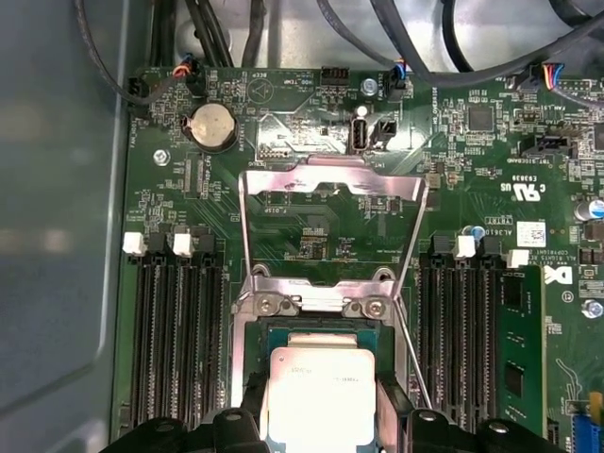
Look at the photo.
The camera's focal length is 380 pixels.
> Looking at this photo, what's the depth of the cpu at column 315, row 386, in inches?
approx. 5.9 inches
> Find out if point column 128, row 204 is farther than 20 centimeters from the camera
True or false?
false
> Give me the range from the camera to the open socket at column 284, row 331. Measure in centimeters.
approx. 15.6 centimeters
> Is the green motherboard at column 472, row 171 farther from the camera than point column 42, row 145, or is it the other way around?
the green motherboard at column 472, row 171
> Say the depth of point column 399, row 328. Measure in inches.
approx. 6.4 inches
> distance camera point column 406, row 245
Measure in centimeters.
approx. 16.8 centimeters
